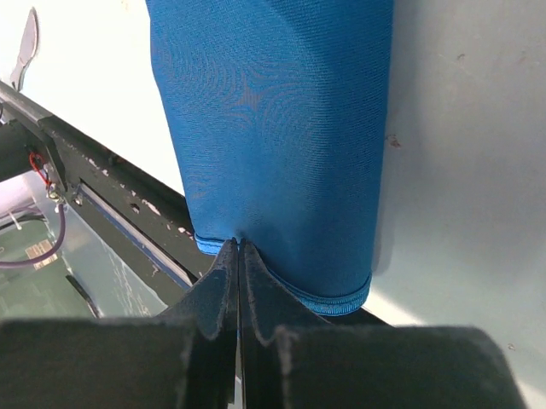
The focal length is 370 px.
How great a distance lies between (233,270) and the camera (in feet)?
0.354

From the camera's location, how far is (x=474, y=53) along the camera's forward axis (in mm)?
81

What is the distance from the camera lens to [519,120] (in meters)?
0.081

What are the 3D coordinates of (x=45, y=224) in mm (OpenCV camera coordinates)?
(-517, 46, 792)

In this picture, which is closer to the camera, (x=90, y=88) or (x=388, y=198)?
(x=388, y=198)

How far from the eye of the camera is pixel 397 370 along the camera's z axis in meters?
0.031

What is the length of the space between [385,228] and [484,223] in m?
0.029

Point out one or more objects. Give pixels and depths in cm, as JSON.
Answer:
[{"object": "case", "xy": [279, 119], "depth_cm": 10.2}]

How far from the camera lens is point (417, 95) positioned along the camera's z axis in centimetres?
9.3

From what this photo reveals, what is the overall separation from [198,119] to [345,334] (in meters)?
0.109

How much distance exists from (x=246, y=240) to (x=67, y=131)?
0.306 meters

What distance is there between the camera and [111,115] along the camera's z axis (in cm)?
23.7

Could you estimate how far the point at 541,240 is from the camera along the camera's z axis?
0.292ft

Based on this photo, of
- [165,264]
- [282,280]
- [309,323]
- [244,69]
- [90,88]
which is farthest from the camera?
[165,264]

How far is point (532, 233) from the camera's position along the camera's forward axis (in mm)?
89

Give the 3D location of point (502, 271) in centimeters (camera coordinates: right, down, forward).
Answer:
(5.9, 1.7, 9.9)

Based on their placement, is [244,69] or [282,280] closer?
[244,69]

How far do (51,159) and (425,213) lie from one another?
16.07 inches
